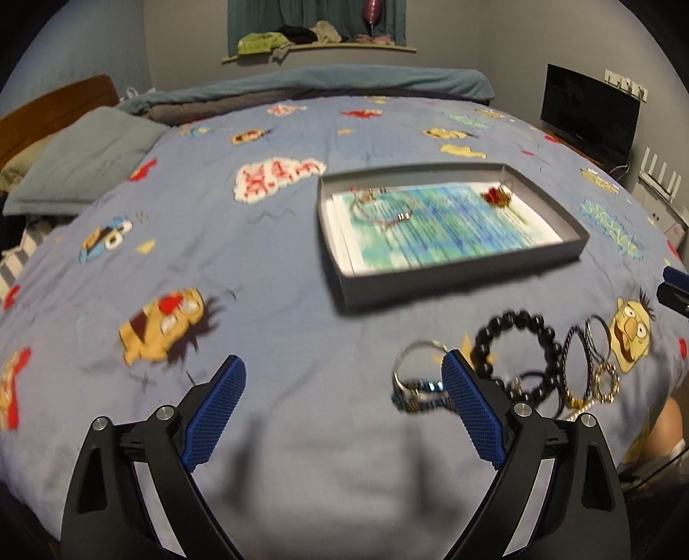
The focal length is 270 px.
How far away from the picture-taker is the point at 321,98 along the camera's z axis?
0.910m

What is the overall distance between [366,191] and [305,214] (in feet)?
0.292

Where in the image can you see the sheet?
(444, 228)

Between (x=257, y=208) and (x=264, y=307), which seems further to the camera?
(x=257, y=208)

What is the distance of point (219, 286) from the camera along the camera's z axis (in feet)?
0.774

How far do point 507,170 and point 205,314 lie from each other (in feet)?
1.452

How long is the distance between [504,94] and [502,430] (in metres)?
2.460

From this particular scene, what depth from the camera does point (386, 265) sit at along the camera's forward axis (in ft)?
0.794

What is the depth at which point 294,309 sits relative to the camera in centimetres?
21.5

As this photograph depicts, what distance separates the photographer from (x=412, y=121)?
61.6cm

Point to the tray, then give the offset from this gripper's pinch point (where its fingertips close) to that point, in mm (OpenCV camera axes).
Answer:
[457, 276], offset (91, -42, 71)

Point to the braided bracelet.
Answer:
[416, 394]

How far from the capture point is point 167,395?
0.156m

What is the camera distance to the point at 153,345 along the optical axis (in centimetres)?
18.3

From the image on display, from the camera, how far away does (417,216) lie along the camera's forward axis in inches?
11.71

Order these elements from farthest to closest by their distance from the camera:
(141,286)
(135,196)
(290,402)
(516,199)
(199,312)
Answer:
(135,196) > (516,199) > (141,286) > (199,312) > (290,402)

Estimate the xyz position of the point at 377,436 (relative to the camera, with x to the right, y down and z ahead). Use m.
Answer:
(0.021, 0.094, 0.145)

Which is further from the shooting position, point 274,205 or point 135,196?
point 135,196

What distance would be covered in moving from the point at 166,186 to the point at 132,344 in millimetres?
358

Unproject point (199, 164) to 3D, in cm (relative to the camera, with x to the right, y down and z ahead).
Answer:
(-30.9, -25.5, 46.1)
